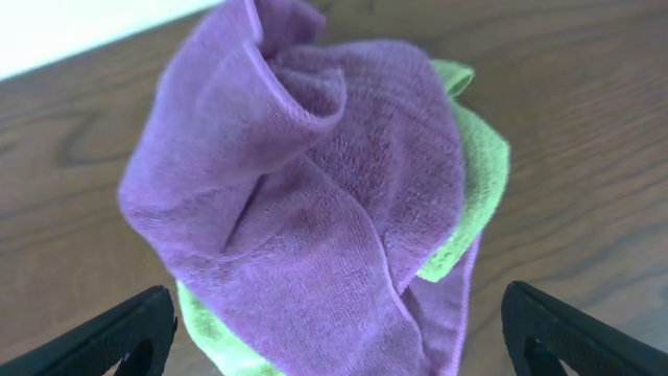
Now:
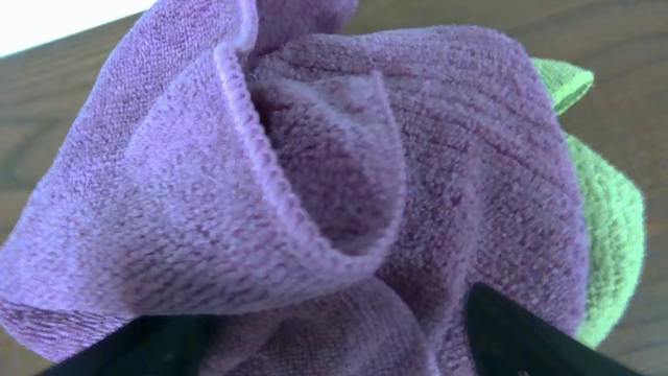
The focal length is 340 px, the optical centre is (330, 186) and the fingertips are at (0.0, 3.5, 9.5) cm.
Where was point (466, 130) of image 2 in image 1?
[390, 106]
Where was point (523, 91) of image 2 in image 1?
[424, 82]
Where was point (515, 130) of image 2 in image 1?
[419, 105]
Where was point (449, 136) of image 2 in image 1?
[382, 109]
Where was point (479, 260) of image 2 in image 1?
[404, 183]
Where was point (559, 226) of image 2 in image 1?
[446, 159]
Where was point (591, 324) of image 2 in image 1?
[469, 218]
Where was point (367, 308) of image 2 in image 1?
[338, 204]
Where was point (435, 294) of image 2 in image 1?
[377, 199]
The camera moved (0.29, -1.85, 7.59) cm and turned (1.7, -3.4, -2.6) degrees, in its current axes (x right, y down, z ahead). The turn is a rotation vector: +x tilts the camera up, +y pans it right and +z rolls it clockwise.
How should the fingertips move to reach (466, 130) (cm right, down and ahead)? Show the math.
Same point in image 1: (390, 106)
Lens distortion: small
Corrected for the turn = (390, 106) rotated by (-1.7, 3.4, 2.6) degrees = (414, 119)
Disparity in x = 414 - 466 = -52 px
Pixels from centre = 414 - 330 = 84 px
Depth = (focal length * move right - pixels from centre * move ahead) / disparity = (340 * 0.29 - 84 * 7.59) / (-52) = (98.6 - 637.56) / (-52) = -538.96 / (-52) = 10.4 cm
Right of the camera = (x - centre x) * depth / focal length = (466 - 330) * 10.4 / 340 = 4.2 cm
Down from the camera = (y - centre y) * depth / focal length = (130 - 186) * 10.4 / 340 = -1.7 cm
Offset = (right, down, depth) - fingertips = (4.2, -1.7, 10.4) - (0.0, 3.5, 9.5) = (4.2, -5.2, 0.9) cm
Would the fingertips close on that exact spot? no
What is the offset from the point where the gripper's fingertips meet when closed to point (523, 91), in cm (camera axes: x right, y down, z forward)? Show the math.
Same point in image 1: (424, 82)
Lens distortion: small
Corrected for the turn = (424, 82) rotated by (-1.7, 3.4, 2.6) degrees = (450, 96)
Disparity in x = 450 - 523 = -73 px
Pixels from centre = 450 - 330 = 120 px
Depth = (focal length * move right - pixels from centre * move ahead) / disparity = (340 * 0.29 - 120 * 7.59) / (-73) = (98.6 - 910.8) / (-73) = -812.2 / (-73) = 11.1 cm
Right of the camera = (x - centre x) * depth / focal length = (523 - 330) * 11.1 / 340 = 6.3 cm
Down from the camera = (y - centre y) * depth / focal length = (91 - 186) * 11.1 / 340 = -3.1 cm
Offset = (right, down, depth) - fingertips = (6.3, -3.1, 11.1) - (0.0, 3.5, 9.5) = (6.3, -6.6, 1.6) cm
Would the fingertips close on that exact spot? no
